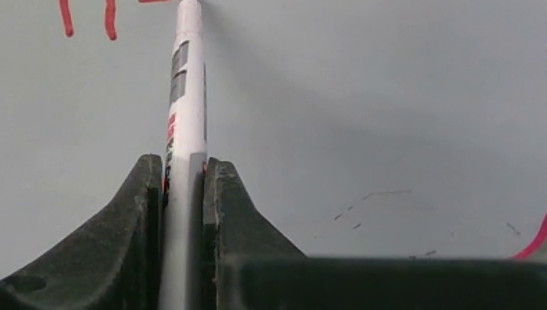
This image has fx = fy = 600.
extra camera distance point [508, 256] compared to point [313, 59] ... 12 centimetres
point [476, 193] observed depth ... 31 centimetres
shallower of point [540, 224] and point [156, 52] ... Point [156, 52]
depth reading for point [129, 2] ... 20 centimetres
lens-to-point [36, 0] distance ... 19 centimetres
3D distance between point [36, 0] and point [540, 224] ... 28 centimetres
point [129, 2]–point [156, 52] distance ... 2 centimetres
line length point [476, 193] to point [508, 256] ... 6 centimetres
